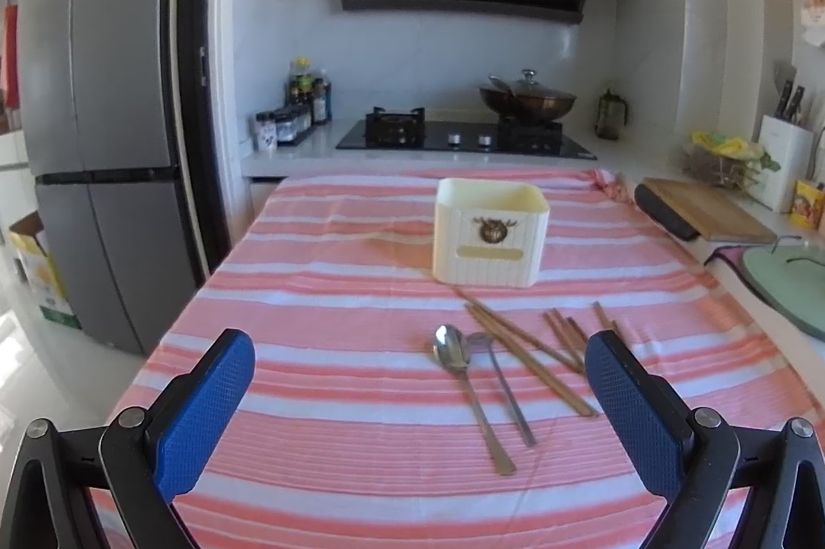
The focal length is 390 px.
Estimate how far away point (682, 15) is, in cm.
86.6
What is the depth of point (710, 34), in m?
0.863
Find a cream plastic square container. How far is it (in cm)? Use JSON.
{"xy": [490, 226], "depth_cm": 53.3}
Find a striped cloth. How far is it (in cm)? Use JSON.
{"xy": [349, 495], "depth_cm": 26.9}
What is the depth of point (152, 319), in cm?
115.7
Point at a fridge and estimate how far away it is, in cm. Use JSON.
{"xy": [105, 243], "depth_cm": 104.2}
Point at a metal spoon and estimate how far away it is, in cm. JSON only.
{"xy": [448, 340], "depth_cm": 43.8}
